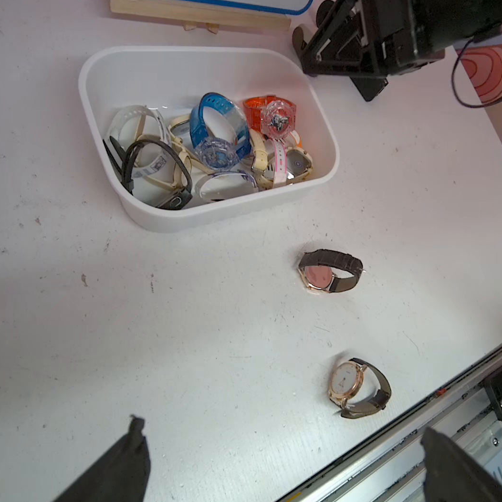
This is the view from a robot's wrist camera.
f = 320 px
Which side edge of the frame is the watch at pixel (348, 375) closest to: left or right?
right
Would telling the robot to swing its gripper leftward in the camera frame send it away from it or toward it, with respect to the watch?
away from it
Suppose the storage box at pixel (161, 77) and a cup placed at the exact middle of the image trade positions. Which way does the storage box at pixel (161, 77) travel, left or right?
right
